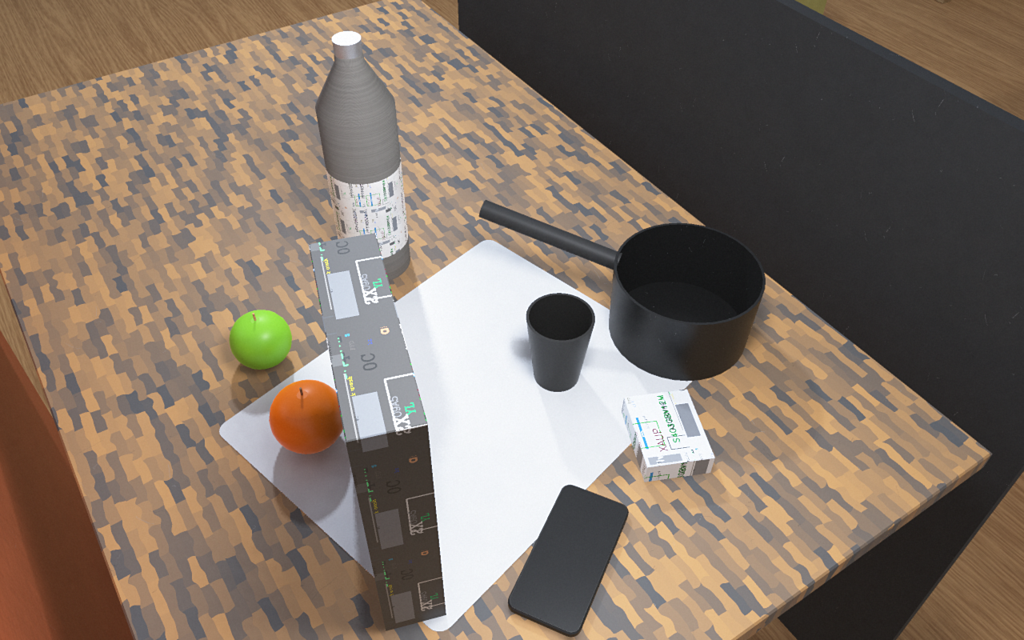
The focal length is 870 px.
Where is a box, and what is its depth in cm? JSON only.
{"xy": [382, 427], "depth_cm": 58.2}
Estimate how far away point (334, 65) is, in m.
0.920
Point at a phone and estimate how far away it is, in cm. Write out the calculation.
Pixel: (569, 560)
Edge pixels: (534, 544), (604, 574)
Size in the image = √((604 - 534)² + (574 - 544)²) = 76 px
Real size ≈ 7.1 cm
Distance from the camera = focal length · real size / size in the image = 870 · 7.1 / 76 = 81.3 cm
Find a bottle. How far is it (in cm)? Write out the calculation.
Pixel: (363, 154)
Edge pixels: (324, 160), (399, 152)
Size in the image = √((399 - 324)² + (160 - 152)²) = 75 px
Real size ≈ 8.4 cm
Distance from the camera = focal length · real size / size in the image = 870 · 8.4 / 75 = 97.4 cm
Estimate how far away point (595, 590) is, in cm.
80.0
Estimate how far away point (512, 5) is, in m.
1.586
